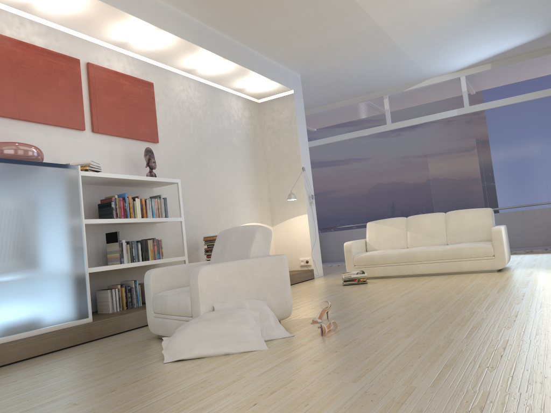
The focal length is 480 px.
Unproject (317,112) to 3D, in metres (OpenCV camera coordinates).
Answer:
(0.94, -2.14, 10.79)

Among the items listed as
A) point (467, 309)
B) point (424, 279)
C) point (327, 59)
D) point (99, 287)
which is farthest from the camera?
point (327, 59)

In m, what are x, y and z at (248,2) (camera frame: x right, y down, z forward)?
(-0.33, -2.46, 5.75)

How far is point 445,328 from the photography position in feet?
10.4

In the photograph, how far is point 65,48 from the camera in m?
5.13

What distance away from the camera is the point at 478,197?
358 inches

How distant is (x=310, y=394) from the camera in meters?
2.12

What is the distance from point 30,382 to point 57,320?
104cm

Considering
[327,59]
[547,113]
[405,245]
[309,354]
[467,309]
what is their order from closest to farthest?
[309,354] → [467,309] → [405,245] → [327,59] → [547,113]

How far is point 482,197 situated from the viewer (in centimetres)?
906

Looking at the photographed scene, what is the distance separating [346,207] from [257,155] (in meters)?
7.07

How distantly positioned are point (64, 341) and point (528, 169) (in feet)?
26.7

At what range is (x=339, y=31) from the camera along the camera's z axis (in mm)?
6865

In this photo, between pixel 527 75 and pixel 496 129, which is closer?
pixel 496 129

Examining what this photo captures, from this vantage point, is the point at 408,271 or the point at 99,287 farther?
the point at 408,271

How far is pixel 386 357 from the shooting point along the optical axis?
2597 millimetres

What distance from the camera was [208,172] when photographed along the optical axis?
7011 mm

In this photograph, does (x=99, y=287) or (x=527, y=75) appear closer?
(x=99, y=287)

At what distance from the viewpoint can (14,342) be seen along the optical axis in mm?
3554

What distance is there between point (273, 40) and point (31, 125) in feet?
11.9

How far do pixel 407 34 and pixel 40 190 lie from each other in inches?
223

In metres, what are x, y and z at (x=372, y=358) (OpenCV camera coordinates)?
(0.53, 0.83, 2.62)

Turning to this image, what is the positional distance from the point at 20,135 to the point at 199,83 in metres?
3.10
